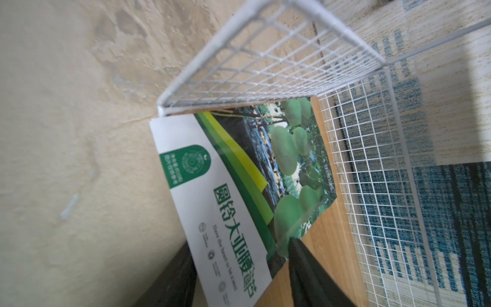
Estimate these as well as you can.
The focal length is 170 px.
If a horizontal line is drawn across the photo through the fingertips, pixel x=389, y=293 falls below it.
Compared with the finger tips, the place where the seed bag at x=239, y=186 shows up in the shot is higher.
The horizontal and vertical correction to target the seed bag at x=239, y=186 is 0 centimetres left and 2 centimetres up.
